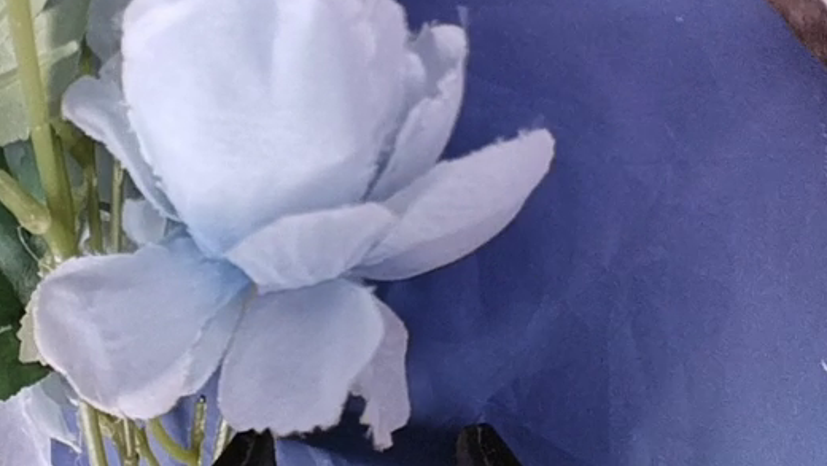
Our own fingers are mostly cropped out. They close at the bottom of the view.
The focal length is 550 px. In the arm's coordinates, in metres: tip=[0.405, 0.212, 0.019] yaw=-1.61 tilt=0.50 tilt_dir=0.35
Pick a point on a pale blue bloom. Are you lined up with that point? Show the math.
Pale blue bloom: pixel (267, 110)
Spot straight below the gripper: (371, 438)
Error right in the picture ≈ -0.005 m
Error up in the picture ≈ 0.060 m
Picture right, in the arm's axes = (cos(yaw), sin(yaw)) = (cos(-1.61), sin(-1.61)) = (-0.039, -0.999)
Picture up, in the arm's axes = (-sin(yaw), cos(yaw)) = (0.999, -0.039)
Move = error right × picture right + error up × picture up = -0.005 × (-0.039, -0.999) + 0.060 × (0.999, -0.039) = (0.060, 0.003) m
New position = tip + move = (0.405, 0.212) + (0.060, 0.003) = (0.465, 0.215) m
Length of the move = √(0.060² + 0.003²) = 0.060 m
Lined up (within 0.02 m)? 0.060 ≥ 0.02, so no
